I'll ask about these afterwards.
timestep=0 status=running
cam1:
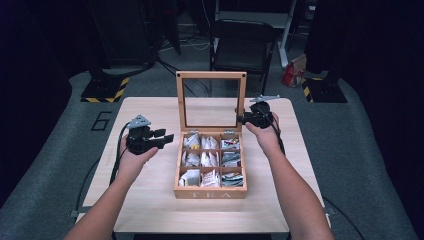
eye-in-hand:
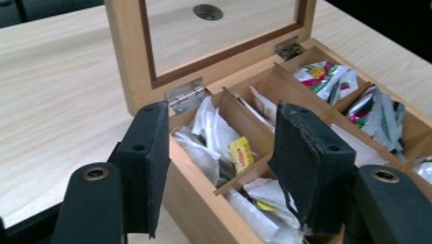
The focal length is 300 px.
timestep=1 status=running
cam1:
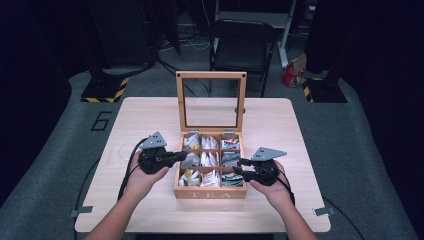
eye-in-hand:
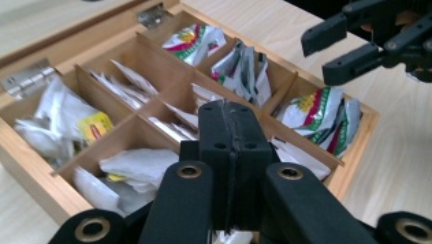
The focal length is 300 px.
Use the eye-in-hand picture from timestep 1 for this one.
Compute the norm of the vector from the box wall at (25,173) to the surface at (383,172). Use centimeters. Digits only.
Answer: 33
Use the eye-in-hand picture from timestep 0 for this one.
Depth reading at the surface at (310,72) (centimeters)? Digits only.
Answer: 32
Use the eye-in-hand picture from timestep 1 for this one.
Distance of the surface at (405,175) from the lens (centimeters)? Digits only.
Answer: 33
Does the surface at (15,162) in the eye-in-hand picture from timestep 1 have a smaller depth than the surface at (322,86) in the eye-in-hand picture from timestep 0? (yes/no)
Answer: yes
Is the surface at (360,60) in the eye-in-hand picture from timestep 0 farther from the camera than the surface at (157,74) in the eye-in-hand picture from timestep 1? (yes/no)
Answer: yes
